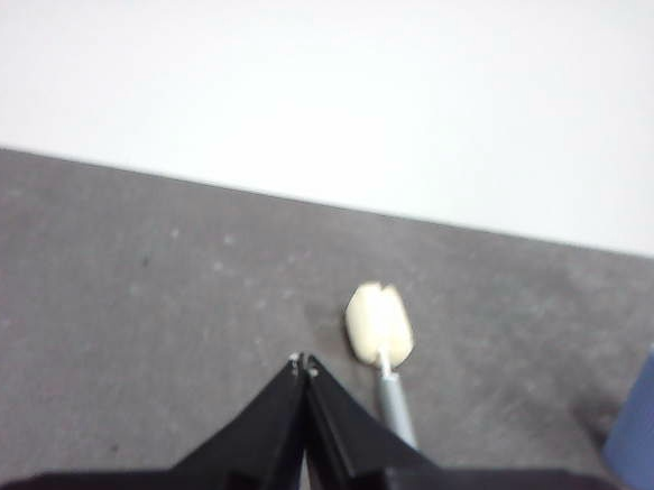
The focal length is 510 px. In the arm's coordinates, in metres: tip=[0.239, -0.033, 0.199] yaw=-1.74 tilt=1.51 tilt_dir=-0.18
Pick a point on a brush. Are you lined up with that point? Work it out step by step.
Brush: pixel (381, 336)
Spot straight below the gripper: below the image
Gap right in the image ≈ 0.107 m
Gap up in the image ≈ 0.280 m
Image right, in the arm's axes = (cos(yaw), sin(yaw)) = (cos(-1.74), sin(-1.74)) = (-0.168, -0.986)
Image up, in the arm's axes = (-sin(yaw), cos(yaw)) = (0.986, -0.168)
Move = gap right × image right + gap up × image up = 0.107 × (-0.168, -0.986) + 0.280 × (0.986, -0.168) = (0.258, -0.153) m
Target = tip + move = (0.239, -0.033) + (0.258, -0.153) = (0.497, -0.186) m
Length of the move = √(0.258² + (-0.153)²) = 0.300 m
Lined up (within 0.02 m)? 0.300 ≥ 0.02, so no
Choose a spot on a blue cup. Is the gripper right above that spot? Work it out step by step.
Blue cup: pixel (634, 436)
Spot straight below the gripper: below the image
Gap right in the image ≈ 0.306 m
Gap up in the image ≈ 0.208 m
Image right, in the arm's axes = (cos(yaw), sin(yaw)) = (cos(-1.74), sin(-1.74)) = (-0.168, -0.986)
Image up, in the arm's axes = (-sin(yaw), cos(yaw)) = (0.986, -0.168)
Move = gap right × image right + gap up × image up = 0.306 × (-0.168, -0.986) + 0.208 × (0.986, -0.168) = (0.154, -0.337) m
Target = tip + move = (0.239, -0.033) + (0.154, -0.337) = (0.393, -0.370) m
Length of the move = √(0.154² + (-0.337)²) = 0.371 m
Lined up (within 0.02 m)? 0.371 ≥ 0.02, so no
